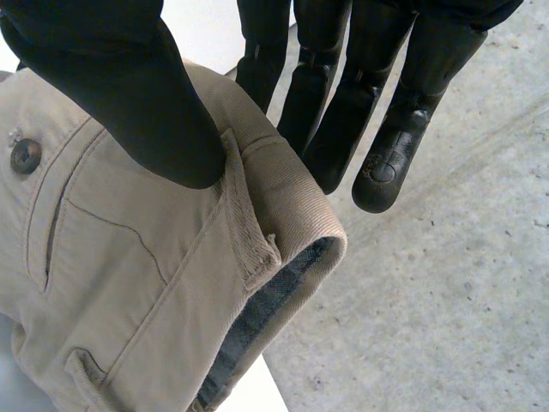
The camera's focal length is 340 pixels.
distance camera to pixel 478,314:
575 mm.
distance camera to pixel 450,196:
651 mm.
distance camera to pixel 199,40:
886 mm.
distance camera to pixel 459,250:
616 mm.
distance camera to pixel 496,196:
623 mm.
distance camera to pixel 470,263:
603 mm.
